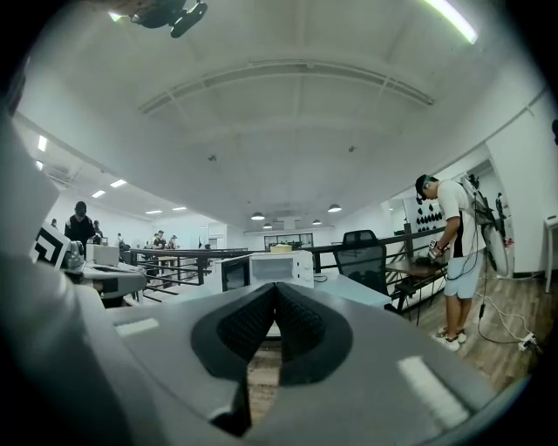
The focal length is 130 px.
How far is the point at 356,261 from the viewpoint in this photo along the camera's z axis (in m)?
1.130

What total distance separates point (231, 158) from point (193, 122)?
4.435 feet

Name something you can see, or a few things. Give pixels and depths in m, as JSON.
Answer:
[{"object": "microwave", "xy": [277, 268], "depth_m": 1.037}]

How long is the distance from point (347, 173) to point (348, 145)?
4.380 ft

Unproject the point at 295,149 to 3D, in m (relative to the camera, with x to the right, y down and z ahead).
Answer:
(0.459, -1.795, 3.156)

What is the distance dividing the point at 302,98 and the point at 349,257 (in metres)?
2.672

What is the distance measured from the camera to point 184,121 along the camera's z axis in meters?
1.987

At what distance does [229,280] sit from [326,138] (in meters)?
3.470

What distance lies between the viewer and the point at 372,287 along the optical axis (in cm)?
99.3

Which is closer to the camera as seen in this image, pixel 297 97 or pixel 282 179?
pixel 297 97

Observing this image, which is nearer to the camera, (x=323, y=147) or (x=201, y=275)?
(x=201, y=275)

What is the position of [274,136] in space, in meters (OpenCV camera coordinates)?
(-0.072, -1.902, 2.746)

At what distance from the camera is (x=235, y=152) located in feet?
10.299

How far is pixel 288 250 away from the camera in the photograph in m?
0.998

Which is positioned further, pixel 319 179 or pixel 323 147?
pixel 319 179

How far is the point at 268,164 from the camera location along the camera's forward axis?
366.1 centimetres

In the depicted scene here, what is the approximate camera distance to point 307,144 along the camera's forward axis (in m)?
2.990

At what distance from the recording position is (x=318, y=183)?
15.323 ft
